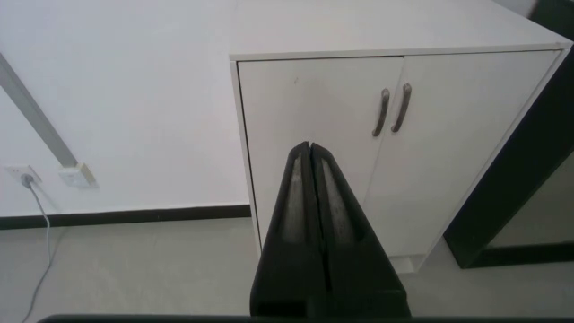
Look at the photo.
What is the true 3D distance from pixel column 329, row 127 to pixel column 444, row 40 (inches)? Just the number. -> 7.7
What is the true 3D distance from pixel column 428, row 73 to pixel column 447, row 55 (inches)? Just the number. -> 1.2
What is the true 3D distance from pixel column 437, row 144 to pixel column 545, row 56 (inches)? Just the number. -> 7.2
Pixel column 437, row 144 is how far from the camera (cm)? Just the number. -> 51.3
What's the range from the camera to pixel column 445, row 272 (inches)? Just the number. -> 36.0
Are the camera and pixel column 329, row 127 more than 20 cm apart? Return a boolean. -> True
